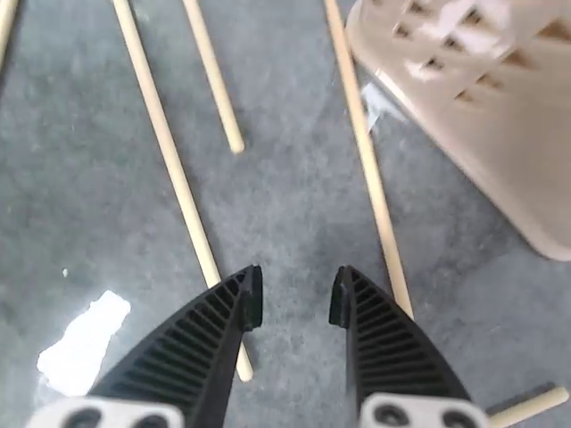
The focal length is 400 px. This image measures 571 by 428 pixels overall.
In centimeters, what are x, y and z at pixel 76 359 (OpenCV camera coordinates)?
(-9.1, 6.1, 16.9)

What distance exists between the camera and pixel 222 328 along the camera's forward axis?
104 millimetres

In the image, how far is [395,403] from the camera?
0.074 meters

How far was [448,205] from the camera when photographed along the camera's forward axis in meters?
0.176

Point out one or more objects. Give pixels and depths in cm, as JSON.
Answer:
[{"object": "white scrap", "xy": [85, 344], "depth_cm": 16.9}]

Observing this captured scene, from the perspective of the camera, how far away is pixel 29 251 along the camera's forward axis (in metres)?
0.171

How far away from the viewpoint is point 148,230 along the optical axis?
0.172 meters

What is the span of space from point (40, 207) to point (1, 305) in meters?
0.044

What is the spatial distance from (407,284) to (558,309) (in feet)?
0.220

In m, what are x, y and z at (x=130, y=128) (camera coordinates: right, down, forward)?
(-0.071, -0.037, 0.175)

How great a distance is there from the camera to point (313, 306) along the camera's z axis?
17.3 cm

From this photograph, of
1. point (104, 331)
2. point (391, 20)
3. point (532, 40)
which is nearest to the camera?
point (532, 40)

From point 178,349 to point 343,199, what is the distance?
0.103 meters

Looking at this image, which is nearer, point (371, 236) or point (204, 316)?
point (204, 316)

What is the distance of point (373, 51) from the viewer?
170 millimetres

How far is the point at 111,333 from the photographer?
0.556 ft

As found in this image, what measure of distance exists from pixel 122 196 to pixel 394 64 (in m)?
0.126

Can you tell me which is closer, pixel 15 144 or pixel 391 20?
pixel 391 20
